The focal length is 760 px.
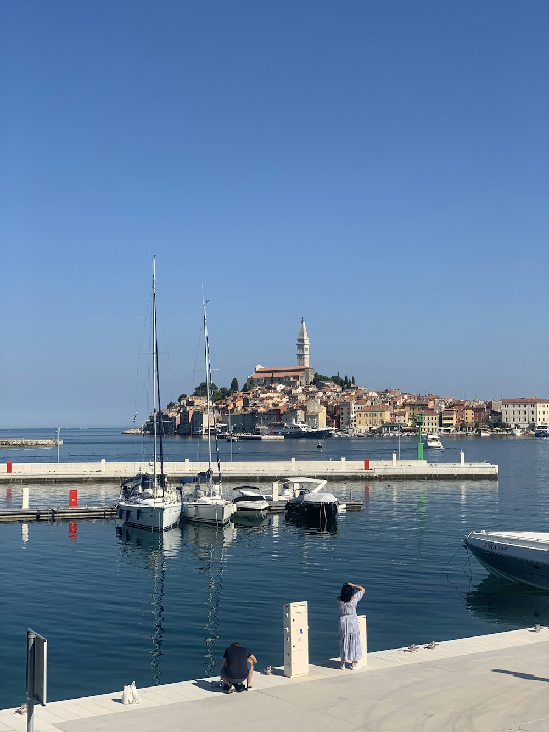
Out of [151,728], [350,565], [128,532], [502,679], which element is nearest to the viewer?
[151,728]

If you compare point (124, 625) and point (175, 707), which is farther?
point (124, 625)

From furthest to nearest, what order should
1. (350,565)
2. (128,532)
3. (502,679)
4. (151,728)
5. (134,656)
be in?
(128,532)
(350,565)
(134,656)
(502,679)
(151,728)

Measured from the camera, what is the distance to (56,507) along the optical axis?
139 feet

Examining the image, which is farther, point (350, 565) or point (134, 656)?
point (350, 565)

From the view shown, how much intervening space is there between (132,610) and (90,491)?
33065mm

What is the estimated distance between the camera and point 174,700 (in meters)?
10.5

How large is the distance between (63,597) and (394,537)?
16.4 metres

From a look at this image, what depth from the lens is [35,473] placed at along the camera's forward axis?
58000mm

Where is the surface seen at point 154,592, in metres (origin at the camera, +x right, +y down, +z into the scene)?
(-3.63, 6.86, 23.08)

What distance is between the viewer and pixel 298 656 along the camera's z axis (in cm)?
1145

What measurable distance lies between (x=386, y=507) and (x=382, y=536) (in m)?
10.9

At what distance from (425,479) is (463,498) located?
11042 millimetres

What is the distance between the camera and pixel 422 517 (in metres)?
40.8

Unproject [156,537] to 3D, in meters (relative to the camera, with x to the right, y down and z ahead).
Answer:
(-5.36, 7.76, 34.53)

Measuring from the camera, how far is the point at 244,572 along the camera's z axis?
26.2m

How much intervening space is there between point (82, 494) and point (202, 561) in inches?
954

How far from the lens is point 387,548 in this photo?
31.0 m

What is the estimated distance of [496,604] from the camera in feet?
70.2

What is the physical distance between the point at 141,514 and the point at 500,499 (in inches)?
1033

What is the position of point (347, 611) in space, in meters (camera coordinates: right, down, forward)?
(1.17, 3.93, 12.23)

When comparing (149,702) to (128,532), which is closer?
(149,702)

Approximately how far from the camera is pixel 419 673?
11438mm
